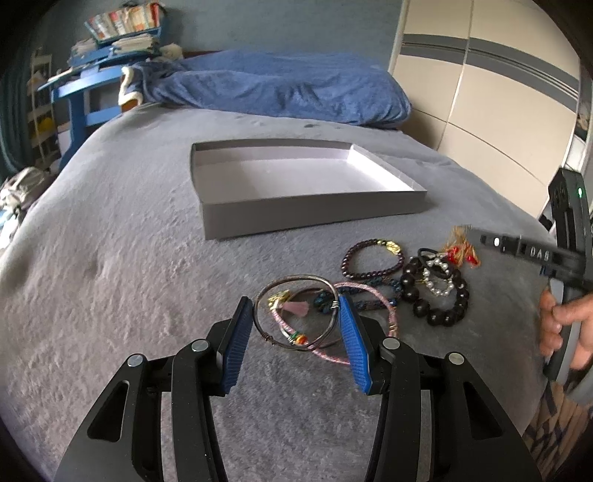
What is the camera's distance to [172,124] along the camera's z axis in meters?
0.510

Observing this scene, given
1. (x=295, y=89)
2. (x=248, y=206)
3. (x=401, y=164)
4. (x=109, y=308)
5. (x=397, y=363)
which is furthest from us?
(x=295, y=89)

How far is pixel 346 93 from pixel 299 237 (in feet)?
3.263

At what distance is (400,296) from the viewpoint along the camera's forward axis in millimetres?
169

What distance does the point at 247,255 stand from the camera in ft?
0.600

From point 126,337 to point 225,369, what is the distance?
0.092 metres

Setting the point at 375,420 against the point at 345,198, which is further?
the point at 345,198

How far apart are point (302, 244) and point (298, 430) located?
150 millimetres

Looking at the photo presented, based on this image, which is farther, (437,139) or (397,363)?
(437,139)

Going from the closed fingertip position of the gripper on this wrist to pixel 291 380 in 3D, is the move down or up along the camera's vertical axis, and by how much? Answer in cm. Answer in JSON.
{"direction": "down", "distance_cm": 4.1}

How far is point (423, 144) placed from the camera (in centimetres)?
142.5

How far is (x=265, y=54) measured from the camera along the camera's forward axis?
0.886 meters

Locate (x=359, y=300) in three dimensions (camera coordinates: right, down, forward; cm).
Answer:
(4.6, 4.1, 16.0)

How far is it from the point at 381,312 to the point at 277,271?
8.6 centimetres

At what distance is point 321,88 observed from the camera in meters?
0.900

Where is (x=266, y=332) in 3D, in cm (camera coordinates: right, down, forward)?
(-1.9, 5.4, 13.4)

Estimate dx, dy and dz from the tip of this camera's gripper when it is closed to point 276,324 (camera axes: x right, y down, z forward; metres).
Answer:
(-0.013, 0.016, 0.009)

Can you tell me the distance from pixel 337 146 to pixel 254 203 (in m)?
0.282

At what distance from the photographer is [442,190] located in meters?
0.417

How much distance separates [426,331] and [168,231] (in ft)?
0.775

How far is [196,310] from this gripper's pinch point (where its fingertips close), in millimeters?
66

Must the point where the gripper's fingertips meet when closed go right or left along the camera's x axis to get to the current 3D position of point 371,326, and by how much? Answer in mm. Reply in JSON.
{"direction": "right", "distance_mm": 32}

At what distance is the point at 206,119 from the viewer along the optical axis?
0.570m

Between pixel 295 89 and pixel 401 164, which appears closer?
pixel 401 164

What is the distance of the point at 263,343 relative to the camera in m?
0.128

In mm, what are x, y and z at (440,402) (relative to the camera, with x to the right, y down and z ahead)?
(47, 51, 50)

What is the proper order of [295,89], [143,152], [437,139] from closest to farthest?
[143,152] < [295,89] < [437,139]
